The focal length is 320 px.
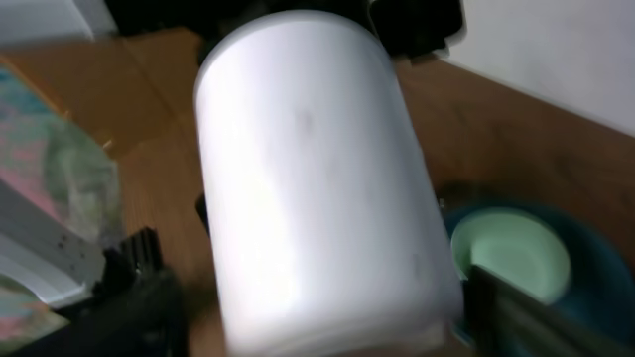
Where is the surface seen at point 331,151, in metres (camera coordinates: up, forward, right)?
(0.006, 0.079, 0.004)

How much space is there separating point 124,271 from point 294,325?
47.0cm

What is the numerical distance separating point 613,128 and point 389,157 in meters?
0.617

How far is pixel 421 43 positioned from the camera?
0.564 ft

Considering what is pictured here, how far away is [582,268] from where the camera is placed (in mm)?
351

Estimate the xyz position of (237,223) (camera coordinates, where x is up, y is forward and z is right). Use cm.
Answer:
(-1.1, 7.9, -1.9)

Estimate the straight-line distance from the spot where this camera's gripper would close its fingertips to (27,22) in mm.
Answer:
228

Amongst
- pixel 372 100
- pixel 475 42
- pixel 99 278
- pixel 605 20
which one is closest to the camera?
pixel 372 100

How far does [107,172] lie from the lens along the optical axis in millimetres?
895

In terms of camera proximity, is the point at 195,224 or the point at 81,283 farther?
the point at 195,224

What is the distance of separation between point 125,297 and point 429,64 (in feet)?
2.620

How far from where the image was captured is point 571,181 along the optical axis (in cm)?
46.2

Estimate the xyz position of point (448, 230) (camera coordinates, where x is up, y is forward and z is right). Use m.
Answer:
(-0.071, 0.426, 0.178)

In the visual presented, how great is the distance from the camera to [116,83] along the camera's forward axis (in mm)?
783

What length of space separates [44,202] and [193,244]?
588 mm

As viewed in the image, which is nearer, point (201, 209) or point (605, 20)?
point (605, 20)

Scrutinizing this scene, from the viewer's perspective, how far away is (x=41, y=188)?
0.861 metres

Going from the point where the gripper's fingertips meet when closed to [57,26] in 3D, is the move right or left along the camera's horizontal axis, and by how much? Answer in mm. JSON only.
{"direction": "left", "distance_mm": 153}

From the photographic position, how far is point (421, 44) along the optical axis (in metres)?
0.172

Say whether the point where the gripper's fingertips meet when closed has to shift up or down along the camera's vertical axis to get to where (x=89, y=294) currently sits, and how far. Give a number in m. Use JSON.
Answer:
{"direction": "down", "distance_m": 0.101}

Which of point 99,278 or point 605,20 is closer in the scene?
point 99,278

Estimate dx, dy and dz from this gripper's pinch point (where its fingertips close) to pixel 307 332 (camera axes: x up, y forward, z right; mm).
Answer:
(3, -30, -1)

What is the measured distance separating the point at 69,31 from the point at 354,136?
0.208m

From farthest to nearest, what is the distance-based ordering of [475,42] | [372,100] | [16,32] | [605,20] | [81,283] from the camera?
[475,42], [605,20], [81,283], [16,32], [372,100]

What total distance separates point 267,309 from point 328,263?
1.7cm

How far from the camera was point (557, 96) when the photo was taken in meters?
0.554

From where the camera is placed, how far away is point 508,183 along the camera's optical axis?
0.489 m
